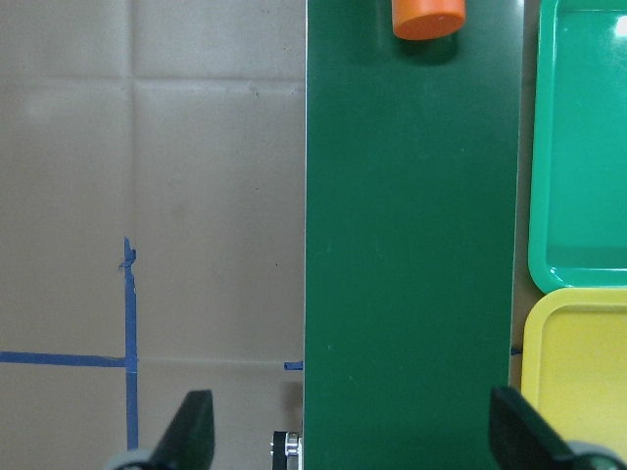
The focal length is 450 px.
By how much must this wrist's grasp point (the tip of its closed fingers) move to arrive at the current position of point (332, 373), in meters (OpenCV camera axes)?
(-0.001, 0.043, 0.170)

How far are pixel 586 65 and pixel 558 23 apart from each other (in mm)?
41

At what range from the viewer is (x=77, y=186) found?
397 mm

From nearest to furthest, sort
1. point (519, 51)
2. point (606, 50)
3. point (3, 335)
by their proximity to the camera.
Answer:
1. point (519, 51)
2. point (606, 50)
3. point (3, 335)

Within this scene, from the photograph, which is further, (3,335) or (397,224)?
(3,335)

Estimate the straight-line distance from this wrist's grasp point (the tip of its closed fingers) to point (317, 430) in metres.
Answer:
0.19

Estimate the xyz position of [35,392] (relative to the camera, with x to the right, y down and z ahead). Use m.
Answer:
(-0.260, 0.147, 0.412)

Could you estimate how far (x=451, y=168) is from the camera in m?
0.32

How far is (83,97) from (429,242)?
0.32 meters

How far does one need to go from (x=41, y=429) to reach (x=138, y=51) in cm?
35.3

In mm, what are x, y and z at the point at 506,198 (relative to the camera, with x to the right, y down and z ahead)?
(131, -24, 318)

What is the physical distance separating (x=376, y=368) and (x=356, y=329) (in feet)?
0.11

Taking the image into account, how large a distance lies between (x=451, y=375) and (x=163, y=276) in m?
0.25

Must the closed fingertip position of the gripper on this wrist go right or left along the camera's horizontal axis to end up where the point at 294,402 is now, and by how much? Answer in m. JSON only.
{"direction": "left", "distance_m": 0.033}

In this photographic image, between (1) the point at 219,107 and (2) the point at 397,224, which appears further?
(1) the point at 219,107

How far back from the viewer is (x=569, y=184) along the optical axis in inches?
15.11

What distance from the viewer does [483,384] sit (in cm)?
33.0

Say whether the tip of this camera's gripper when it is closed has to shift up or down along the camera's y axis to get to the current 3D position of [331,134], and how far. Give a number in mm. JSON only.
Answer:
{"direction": "up", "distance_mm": 128}

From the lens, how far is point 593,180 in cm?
38.3

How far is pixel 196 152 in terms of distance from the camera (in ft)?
1.29

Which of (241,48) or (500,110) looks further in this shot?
(241,48)

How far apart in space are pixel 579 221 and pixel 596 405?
0.16 m

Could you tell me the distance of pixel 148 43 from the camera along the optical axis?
387 mm

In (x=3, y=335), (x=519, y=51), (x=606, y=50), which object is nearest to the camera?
(x=519, y=51)

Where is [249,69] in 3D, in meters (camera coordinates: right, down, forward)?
(-0.060, -0.139, 0.386)

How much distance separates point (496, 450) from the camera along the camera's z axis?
0.14m

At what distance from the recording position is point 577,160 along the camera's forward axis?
0.38m
